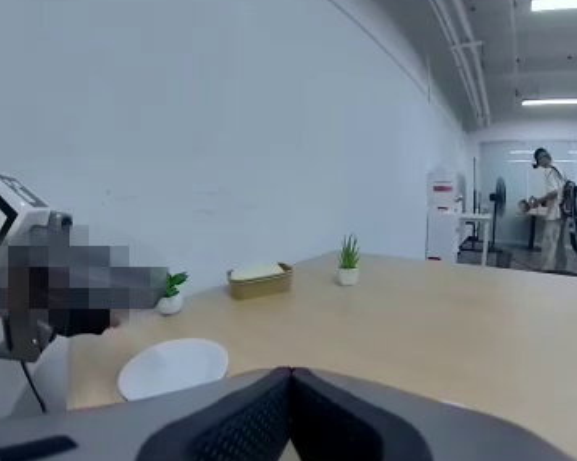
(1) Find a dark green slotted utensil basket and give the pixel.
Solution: not found
(2) Between the spot at pixel (327, 96) and the spot at pixel (417, 181), how much farther out is the latter?
Solution: 98.8 centimeters
(3) Does the camera see the plate at a greater distance than the spot at pixel (393, 199)?
Solution: no
